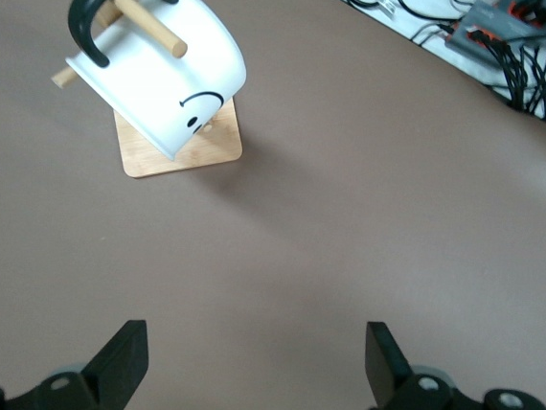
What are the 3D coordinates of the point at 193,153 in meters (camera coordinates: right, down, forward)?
(-0.108, -0.070, 0.505)

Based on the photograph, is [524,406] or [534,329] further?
[534,329]

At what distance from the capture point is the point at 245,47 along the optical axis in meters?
0.523

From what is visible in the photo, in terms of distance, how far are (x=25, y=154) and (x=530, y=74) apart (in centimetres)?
74.0

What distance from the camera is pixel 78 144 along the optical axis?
0.501m

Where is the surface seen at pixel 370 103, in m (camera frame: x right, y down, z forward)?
(0.141, -0.147, 0.534)

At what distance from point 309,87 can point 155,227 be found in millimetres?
291

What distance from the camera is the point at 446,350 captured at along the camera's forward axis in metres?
0.529

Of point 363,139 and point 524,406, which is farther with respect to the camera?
point 363,139

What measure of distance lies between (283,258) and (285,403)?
7.84 inches

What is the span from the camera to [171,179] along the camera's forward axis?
50.9cm

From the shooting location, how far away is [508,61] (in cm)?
49.6

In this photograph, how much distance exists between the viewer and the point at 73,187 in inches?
19.63

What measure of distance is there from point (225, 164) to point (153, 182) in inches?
3.95

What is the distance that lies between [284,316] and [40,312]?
32.1 cm

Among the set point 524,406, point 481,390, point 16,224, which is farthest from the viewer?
point 481,390

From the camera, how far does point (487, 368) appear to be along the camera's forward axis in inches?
20.98

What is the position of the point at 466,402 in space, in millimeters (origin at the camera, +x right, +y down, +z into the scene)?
(55, 56, 104)

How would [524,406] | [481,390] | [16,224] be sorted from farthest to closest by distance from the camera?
1. [481,390]
2. [16,224]
3. [524,406]

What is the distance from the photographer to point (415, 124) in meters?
0.538

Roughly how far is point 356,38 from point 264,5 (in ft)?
0.464

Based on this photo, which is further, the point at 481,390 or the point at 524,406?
the point at 481,390

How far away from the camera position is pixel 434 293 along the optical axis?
0.531 m
